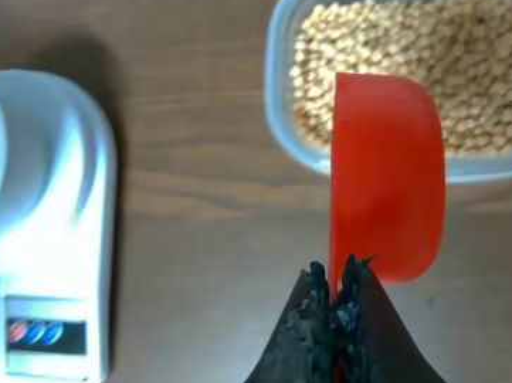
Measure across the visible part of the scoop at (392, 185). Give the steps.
Real size ≈ 2.7 cm
Opposite edges: (330, 184), (443, 187)
Apparent size = √((443 - 330)² + (187 - 184)²) = 113 px
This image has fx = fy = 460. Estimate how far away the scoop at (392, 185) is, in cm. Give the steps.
Depth = focal length · real size / apparent size = 460 · 2.7 / 113 = 11.0 cm
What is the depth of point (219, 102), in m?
0.33
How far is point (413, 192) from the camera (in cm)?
10.6
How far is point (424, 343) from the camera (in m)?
0.28
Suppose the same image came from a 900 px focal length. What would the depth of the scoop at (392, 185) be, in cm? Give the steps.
Depth = focal length · real size / apparent size = 900 · 2.7 / 113 = 21.5 cm
